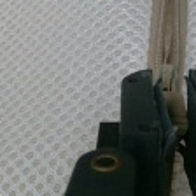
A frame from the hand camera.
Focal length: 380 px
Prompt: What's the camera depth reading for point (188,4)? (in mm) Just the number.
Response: 149

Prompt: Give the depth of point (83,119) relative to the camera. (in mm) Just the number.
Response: 148

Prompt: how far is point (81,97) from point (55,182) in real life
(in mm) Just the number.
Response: 36

